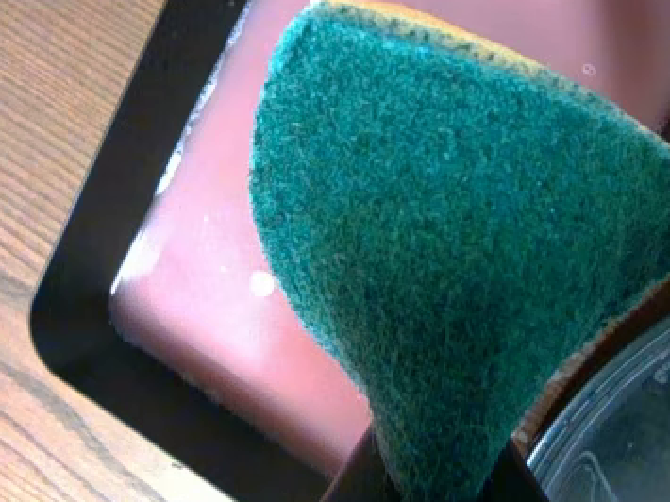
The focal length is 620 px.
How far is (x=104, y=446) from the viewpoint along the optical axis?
12.58 inches

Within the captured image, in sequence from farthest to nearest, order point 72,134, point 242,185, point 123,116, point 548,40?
point 72,134 > point 242,185 > point 123,116 > point 548,40

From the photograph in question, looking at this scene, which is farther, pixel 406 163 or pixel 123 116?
pixel 123 116

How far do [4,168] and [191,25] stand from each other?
0.439ft

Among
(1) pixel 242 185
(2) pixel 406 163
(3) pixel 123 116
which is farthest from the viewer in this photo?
(1) pixel 242 185

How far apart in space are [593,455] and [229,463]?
0.148 m

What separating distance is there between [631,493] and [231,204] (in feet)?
0.669

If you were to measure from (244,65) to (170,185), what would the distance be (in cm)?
6.3

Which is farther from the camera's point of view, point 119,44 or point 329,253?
point 119,44

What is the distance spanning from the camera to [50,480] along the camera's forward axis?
0.334 meters

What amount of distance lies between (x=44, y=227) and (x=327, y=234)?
278 millimetres

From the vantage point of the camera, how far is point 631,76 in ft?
0.693

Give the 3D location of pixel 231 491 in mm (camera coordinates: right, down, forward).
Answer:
(-39, 94, 252)

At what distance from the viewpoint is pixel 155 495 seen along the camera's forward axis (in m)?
0.313

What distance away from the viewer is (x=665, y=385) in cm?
22.1

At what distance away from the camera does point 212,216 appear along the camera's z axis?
279 mm

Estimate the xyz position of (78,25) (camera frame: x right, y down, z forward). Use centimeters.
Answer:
(-11.5, -10.3, 29.5)

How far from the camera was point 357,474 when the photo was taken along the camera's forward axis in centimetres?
7.4

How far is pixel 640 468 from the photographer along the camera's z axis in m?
0.228

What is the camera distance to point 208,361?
0.950 ft

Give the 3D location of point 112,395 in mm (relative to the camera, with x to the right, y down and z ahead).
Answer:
(-90, 59, 272)

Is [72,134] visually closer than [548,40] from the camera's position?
No

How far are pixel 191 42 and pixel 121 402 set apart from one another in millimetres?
149
